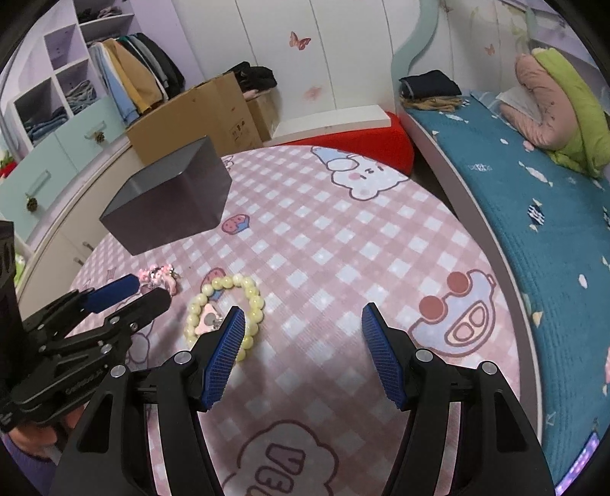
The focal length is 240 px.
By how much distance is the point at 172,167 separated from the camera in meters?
0.222

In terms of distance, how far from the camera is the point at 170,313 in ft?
0.564

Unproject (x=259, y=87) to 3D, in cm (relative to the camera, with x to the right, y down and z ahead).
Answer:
(-21.9, -87.9, 101.1)

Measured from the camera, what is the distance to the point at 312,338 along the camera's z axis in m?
0.132

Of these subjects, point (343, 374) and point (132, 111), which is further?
point (132, 111)

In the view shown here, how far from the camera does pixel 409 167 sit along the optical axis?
1.173 meters

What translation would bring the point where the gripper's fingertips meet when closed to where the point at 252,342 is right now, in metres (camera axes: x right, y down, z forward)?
(-0.031, 0.018, 0.009)

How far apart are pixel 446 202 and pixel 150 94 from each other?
1.638m

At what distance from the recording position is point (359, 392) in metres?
0.105

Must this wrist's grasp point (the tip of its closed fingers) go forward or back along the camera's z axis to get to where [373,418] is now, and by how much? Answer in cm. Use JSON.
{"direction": "back", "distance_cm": 3.6}

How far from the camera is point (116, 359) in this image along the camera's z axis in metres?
0.083

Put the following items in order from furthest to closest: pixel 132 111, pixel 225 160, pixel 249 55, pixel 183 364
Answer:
pixel 249 55 → pixel 132 111 → pixel 225 160 → pixel 183 364

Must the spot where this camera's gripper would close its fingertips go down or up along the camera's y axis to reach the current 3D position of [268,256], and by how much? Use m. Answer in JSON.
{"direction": "up", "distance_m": 0.035}

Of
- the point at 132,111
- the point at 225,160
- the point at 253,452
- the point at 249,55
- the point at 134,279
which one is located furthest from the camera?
the point at 249,55

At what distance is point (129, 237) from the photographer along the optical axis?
22.3 centimetres

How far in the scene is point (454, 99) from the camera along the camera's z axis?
2.797ft

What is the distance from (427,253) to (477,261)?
39 mm

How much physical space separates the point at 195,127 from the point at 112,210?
669 millimetres

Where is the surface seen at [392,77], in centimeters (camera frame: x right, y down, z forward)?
(54.3, -104.1, 102.5)

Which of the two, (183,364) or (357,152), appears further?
(357,152)

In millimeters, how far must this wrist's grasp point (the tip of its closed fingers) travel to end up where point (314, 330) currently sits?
12

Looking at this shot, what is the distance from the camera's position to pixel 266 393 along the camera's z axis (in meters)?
0.116

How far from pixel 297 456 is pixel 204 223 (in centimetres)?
21.1

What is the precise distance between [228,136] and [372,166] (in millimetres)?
742

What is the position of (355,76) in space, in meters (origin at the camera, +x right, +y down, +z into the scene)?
(0.328, -1.058, 1.083)

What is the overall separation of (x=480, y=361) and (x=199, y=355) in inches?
5.47

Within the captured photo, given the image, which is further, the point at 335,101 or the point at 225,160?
the point at 335,101
